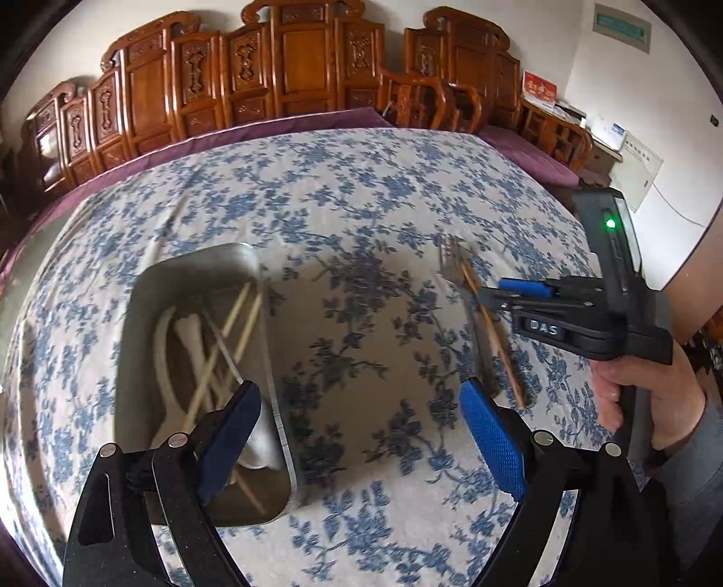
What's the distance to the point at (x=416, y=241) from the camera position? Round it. around 0.31m
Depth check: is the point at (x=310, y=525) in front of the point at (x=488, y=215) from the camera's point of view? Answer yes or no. yes
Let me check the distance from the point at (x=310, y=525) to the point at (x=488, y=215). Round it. around 0.42m
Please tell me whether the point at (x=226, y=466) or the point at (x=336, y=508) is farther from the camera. the point at (x=336, y=508)
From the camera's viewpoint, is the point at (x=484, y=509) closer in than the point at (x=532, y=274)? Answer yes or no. yes
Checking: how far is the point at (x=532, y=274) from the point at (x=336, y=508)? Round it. around 0.32m
